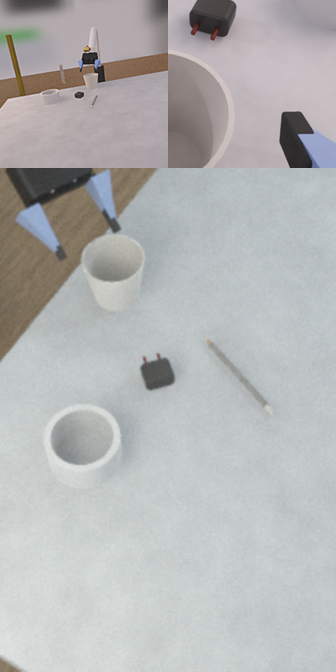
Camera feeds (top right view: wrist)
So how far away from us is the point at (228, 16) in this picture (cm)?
27.1cm

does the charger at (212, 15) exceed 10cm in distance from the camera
Yep

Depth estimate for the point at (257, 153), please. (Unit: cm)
21.8cm

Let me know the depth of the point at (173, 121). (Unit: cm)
20.5cm

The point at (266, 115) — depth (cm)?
23.9cm

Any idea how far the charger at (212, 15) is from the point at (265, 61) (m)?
0.064m

